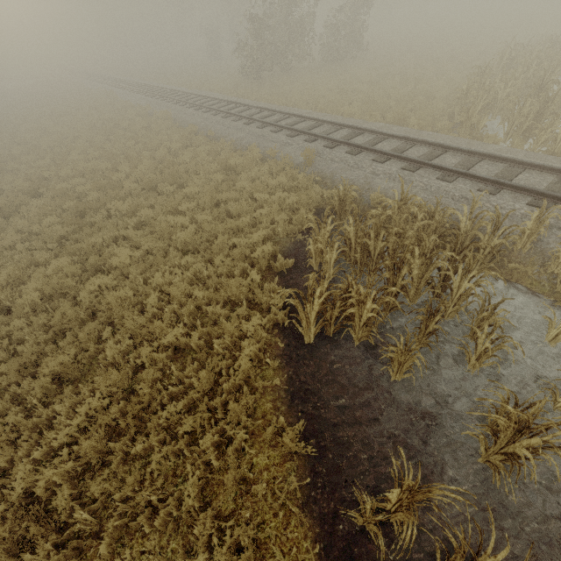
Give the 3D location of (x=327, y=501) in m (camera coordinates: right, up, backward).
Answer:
(0.69, -3.24, -4.11)

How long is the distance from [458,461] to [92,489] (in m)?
5.52

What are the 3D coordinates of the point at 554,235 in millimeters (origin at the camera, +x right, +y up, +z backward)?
(6447, 1062, -6602)

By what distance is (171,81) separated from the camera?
30.8 metres

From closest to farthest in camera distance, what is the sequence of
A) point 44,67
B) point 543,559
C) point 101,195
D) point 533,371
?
1. point 543,559
2. point 533,371
3. point 101,195
4. point 44,67

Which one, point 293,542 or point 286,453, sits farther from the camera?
point 286,453

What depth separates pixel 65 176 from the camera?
45.6ft

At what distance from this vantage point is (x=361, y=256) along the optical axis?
6.64 metres

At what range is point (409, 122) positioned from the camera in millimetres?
13352

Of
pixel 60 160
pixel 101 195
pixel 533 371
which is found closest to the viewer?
pixel 533 371

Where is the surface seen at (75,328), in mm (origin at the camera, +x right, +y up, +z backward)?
(-4965, -1159, -6805)

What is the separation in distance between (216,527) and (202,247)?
6667 millimetres

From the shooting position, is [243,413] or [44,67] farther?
[44,67]

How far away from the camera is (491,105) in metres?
12.9

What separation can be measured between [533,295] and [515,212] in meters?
2.38

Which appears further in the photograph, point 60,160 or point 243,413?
point 60,160

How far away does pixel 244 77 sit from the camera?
25906 mm

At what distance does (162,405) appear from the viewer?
5.43m

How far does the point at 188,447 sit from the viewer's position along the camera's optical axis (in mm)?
4840
